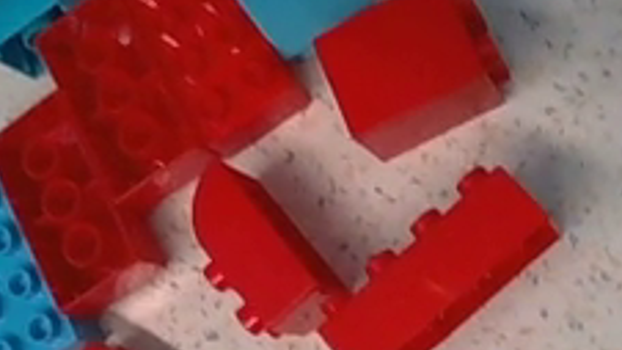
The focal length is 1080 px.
Is the red lego near (411, 64) more than 2cm in width? yep
If we moved the red lego near (411, 64) instead of the camera, which way sideways would it need to go to be horizontally centred in the photo? left
